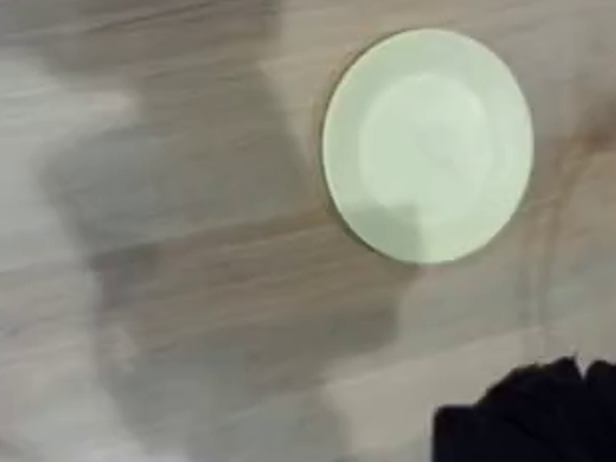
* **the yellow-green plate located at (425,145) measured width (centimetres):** 11
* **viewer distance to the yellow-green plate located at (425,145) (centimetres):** 37
